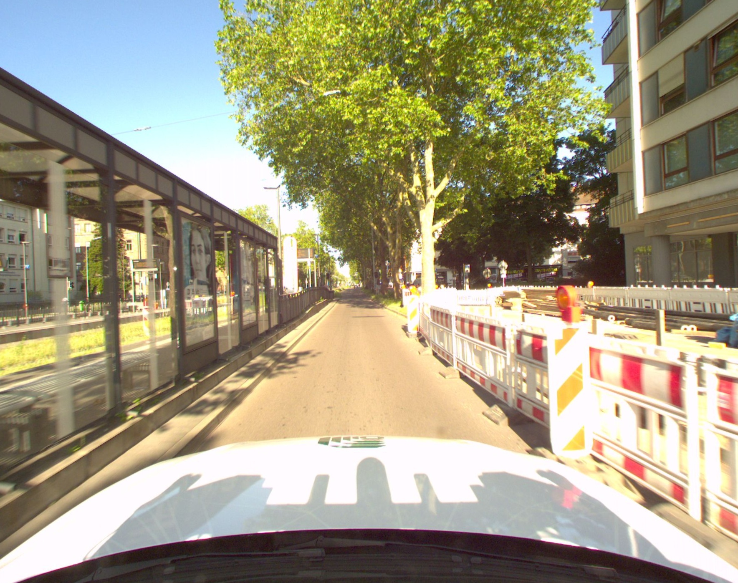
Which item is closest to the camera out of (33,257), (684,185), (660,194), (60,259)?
(60,259)

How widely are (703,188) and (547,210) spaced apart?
23.4m

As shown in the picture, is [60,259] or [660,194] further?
[660,194]

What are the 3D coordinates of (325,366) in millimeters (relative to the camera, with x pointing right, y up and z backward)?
(-856, -1413, -7687)

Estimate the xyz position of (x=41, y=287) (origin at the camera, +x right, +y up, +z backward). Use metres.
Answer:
(-46.35, 0.48, -54.52)

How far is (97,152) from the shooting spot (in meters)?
3.46

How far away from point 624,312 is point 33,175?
1698 centimetres

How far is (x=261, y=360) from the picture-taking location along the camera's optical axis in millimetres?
7727

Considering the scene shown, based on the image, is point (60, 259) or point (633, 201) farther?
point (633, 201)

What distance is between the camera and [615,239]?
37.8 m

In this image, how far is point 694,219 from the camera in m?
14.7

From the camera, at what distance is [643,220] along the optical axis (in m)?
19.4

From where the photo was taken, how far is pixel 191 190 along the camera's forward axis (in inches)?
221

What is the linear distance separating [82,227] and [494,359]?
90334 millimetres

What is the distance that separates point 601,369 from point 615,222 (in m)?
20.4

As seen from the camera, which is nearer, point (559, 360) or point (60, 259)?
point (60, 259)

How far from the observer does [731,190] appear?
12.9 meters

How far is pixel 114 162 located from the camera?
3.71m

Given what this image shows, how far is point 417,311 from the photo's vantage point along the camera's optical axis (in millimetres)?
12495

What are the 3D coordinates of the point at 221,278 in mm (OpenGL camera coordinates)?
(-2464, 217, -6564)

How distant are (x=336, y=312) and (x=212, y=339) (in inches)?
673

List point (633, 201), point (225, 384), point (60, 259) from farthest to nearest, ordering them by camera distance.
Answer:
point (633, 201), point (225, 384), point (60, 259)

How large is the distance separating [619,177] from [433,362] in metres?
20.6
